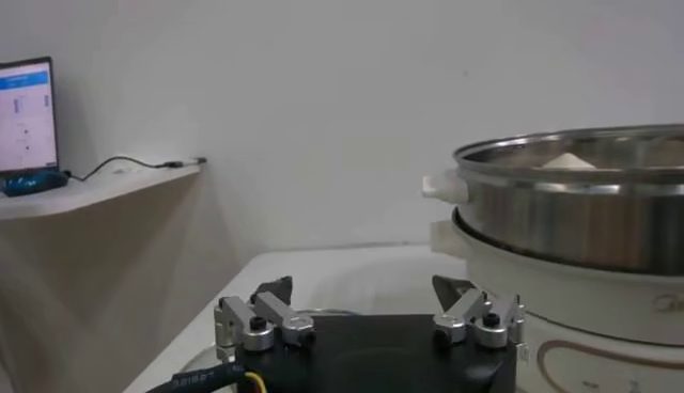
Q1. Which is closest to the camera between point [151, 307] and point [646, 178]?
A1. point [646, 178]

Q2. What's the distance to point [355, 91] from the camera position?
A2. 67.4 cm

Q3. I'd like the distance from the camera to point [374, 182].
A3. 71.5 cm

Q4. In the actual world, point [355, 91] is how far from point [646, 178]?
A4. 51.9 cm

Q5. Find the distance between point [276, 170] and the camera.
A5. 74.0 cm

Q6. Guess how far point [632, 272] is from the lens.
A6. 23.6 cm

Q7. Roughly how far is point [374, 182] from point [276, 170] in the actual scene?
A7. 20.7 cm

